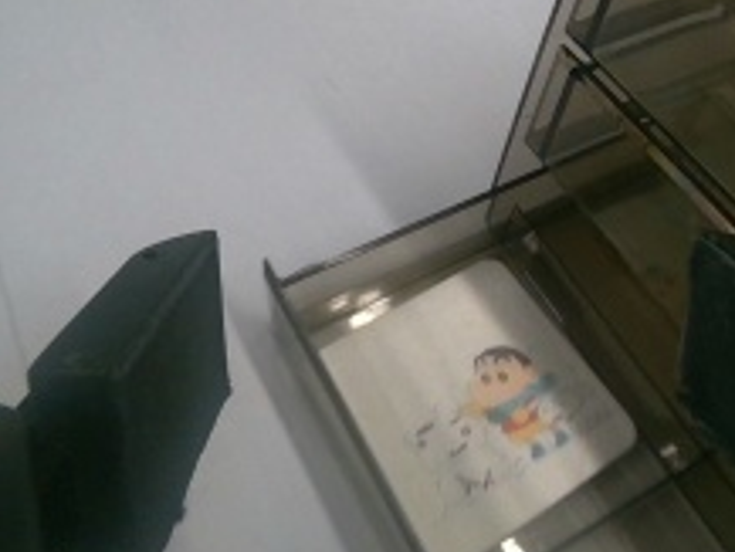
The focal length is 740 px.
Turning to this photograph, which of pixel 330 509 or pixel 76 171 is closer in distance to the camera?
pixel 330 509

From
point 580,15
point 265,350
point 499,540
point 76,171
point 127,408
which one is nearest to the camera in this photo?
point 127,408

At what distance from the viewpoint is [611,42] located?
13.5 cm

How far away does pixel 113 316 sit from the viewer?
76 millimetres

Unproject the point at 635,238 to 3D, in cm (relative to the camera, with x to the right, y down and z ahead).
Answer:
(5.5, -0.8, 15.0)

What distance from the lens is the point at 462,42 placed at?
0.805ft

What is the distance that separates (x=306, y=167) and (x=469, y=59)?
72mm

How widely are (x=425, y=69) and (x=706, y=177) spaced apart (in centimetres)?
12.8

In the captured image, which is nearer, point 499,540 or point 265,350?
point 499,540

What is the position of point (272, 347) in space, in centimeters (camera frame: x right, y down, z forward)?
(-2.3, 1.7, 18.3)

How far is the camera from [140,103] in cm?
22.1

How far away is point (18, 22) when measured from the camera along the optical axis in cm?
23.5

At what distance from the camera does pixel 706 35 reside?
0.114 metres

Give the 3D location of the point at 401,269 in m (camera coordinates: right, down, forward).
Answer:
(0.009, -0.002, 0.188)

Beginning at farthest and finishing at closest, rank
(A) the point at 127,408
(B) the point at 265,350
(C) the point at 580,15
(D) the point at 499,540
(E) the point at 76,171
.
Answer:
1. (E) the point at 76,171
2. (B) the point at 265,350
3. (D) the point at 499,540
4. (C) the point at 580,15
5. (A) the point at 127,408

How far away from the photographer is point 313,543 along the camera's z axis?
0.160 m

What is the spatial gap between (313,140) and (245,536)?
0.370 ft

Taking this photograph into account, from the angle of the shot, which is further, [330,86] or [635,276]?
[330,86]

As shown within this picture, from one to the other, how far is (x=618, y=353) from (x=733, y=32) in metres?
0.083

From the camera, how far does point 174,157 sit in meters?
0.211

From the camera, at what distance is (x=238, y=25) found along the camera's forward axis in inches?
9.52

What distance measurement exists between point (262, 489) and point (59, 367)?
4.11 inches
